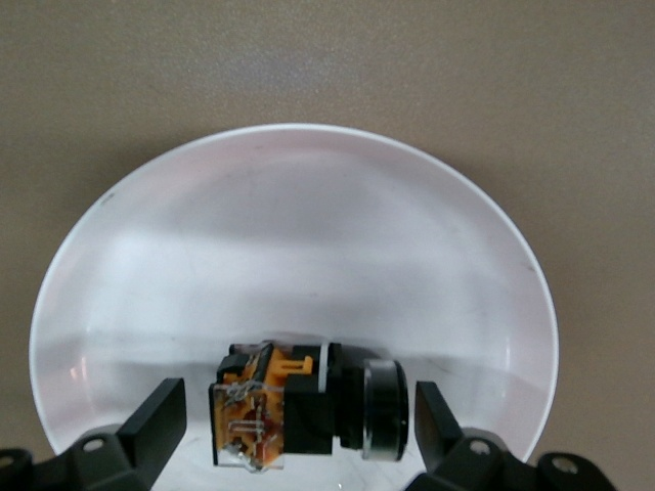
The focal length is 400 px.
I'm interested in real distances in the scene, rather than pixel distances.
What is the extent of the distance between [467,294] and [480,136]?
2.27 inches

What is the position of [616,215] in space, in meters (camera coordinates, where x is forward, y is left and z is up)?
(0.148, -0.108, 0.012)

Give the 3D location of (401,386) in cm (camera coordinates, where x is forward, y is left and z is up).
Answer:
(13.7, -2.5, -4.8)

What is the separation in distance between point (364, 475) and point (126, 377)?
0.361 ft

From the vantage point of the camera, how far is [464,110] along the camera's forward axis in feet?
0.446

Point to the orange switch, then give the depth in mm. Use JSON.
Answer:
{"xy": [308, 404], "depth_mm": 133}

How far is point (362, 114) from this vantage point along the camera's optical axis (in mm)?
135

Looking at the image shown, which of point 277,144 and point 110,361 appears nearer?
point 277,144

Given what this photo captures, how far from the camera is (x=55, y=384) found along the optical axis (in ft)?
0.465

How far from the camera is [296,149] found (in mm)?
127

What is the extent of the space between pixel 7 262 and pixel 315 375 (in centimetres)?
12.0

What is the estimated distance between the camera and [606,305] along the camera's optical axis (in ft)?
0.521

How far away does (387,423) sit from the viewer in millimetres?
133

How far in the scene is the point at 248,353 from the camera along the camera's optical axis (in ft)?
0.498

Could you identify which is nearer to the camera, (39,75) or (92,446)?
(92,446)

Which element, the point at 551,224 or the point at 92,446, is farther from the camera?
the point at 551,224

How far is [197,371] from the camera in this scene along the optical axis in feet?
0.518

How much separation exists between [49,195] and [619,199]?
0.207 metres
